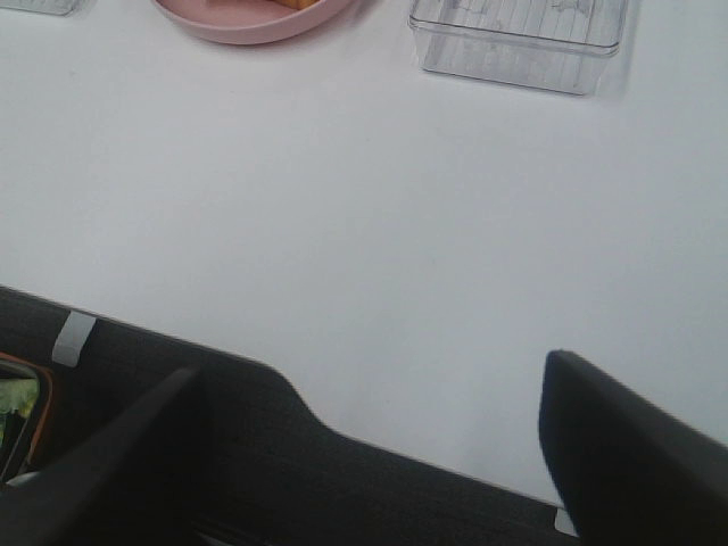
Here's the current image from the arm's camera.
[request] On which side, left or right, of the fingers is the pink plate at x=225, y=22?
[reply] Left, I think.
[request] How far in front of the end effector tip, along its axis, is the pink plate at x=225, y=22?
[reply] I'd say 38.8 cm.
